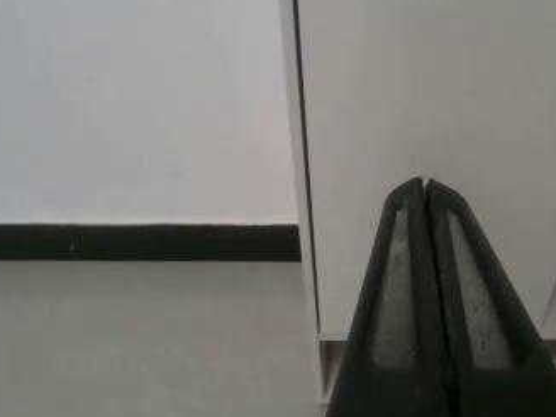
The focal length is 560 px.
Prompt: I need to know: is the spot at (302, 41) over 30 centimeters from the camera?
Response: yes

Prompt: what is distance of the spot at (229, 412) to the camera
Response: About 75.4 centimeters.

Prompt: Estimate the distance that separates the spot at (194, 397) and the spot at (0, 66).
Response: I'd say 50.1 centimeters.

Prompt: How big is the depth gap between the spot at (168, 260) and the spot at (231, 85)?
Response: Approximately 18.5 centimeters.

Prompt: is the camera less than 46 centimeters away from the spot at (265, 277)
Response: no

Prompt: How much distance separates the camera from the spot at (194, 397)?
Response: 77.9 centimeters or so.

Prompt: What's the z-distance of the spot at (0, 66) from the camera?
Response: Estimated at 80.3 centimeters.

